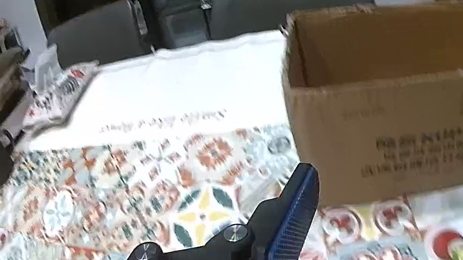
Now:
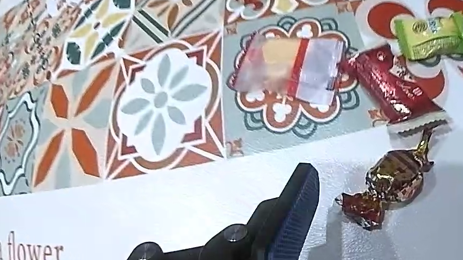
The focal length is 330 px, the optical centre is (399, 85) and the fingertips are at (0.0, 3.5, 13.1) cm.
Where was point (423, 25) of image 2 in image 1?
out of view
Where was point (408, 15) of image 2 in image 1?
[461, 241]
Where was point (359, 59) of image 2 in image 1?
out of view
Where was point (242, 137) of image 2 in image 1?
out of view
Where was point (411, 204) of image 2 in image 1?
out of view
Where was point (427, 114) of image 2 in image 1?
out of view
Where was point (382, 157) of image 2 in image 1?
out of view
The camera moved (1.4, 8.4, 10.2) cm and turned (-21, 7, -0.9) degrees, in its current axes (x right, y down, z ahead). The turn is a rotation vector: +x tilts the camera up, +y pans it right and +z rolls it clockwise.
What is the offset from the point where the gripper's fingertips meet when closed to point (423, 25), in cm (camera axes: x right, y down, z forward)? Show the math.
Match in image 1: out of view, so can't triangulate
Depth ≈ 20.5 cm
Right of the camera = (x − centre x) × depth ÷ focal length = (423 − 399) × 20.5 ÷ 330 = 1.5 cm
Down from the camera = (y − centre y) × depth ÷ focal length = (25 − 85) × 20.5 ÷ 330 = -3.7 cm
From the fingertips = (right, down, depth) − fingertips = (1.5, -3.7, 20.5) − (0.0, 3.5, 13.1) = (1.5, -7.2, 7.4) cm
Between the fingers? no
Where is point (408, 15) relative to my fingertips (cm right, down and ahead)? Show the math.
Match in image 1: (461, 241)
Lens distortion: too large to triangulate
Depth ≈ 22.3 cm
Right of the camera = (x − centre x) × depth ÷ focal length = (408 − 399) × 22.3 ÷ 330 = 0.6 cm
Down from the camera = (y − centre y) × depth ÷ focal length = (15 − 85) × 22.3 ÷ 330 = -4.7 cm
From the fingertips = (right, down, depth) − fingertips = (0.6, -4.7, 22.3) − (0.0, 3.5, 13.1) = (0.6, -8.2, 9.2) cm
Between the fingers? no
